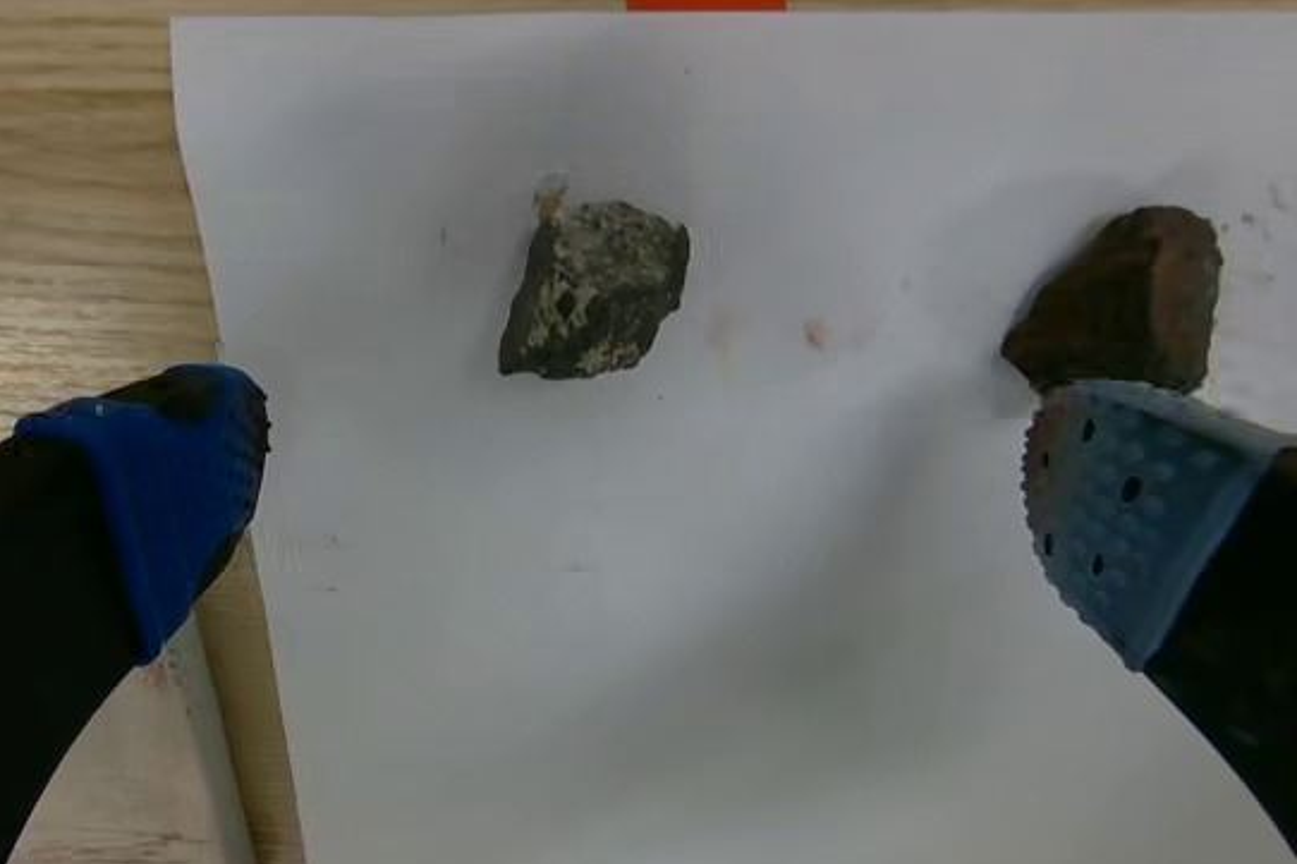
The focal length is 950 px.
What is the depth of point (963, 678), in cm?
16.6
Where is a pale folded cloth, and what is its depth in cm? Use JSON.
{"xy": [125, 836], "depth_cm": 18.0}
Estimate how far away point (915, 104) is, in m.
0.12
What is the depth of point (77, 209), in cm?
13.8
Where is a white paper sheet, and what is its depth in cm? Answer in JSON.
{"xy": [558, 714], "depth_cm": 17.6}
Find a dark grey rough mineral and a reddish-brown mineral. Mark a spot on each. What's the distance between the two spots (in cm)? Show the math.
Dark grey rough mineral: pixel (592, 283), depth ≈ 11.6 cm
Reddish-brown mineral: pixel (1125, 293), depth ≈ 11.9 cm
Difference in the image plane ≈ 6.8 cm
Depth difference = 11.9 − 11.6 = 0.3 cm
Total distance = √(difference in the image plane² + depth difference²) = √(6.8² + 0.3²) = 6.8 cm
